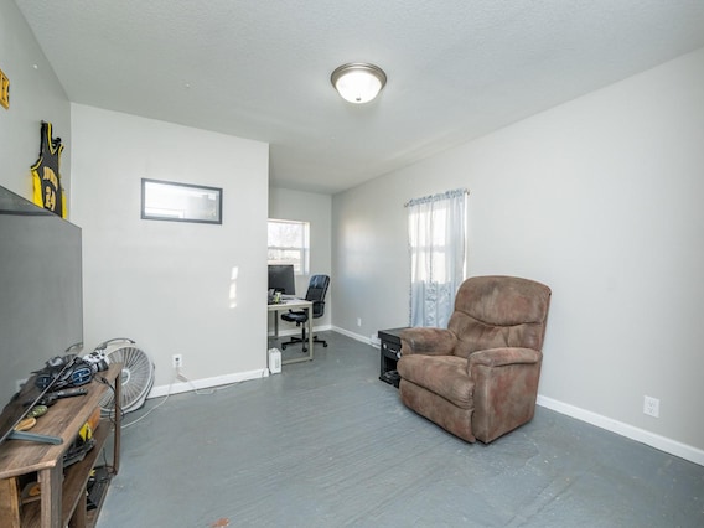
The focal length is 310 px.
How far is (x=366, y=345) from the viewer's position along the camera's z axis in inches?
189

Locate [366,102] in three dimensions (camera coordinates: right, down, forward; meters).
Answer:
(0.11, -1.23, 2.39)

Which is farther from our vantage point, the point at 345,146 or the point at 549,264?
the point at 345,146

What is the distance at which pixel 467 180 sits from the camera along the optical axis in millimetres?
3388

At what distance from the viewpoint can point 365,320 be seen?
16.4 feet

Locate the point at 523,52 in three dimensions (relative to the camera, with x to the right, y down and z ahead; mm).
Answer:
(1073, -1317, 1943)

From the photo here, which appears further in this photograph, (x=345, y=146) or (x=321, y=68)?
(x=345, y=146)

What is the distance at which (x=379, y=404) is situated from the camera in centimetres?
274

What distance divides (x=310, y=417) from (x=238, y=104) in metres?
2.64

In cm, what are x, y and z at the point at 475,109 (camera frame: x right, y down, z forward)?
(106, -132, 267)

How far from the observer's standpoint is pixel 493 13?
5.37ft

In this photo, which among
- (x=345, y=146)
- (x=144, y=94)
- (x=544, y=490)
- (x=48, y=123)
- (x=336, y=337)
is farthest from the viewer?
(x=336, y=337)

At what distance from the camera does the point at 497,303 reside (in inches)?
107

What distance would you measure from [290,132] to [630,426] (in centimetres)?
371

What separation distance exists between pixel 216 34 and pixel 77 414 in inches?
79.3

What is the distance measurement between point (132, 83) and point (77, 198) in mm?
1085

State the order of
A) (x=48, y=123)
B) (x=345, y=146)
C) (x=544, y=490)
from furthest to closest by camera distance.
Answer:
(x=345, y=146) > (x=48, y=123) > (x=544, y=490)

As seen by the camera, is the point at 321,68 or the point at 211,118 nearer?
the point at 321,68

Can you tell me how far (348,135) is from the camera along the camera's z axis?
10.7 feet

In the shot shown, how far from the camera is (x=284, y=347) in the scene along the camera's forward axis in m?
4.57

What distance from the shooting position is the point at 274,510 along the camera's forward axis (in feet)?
5.18

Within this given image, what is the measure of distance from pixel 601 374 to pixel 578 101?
2.15 m

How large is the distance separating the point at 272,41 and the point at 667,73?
2.57 metres
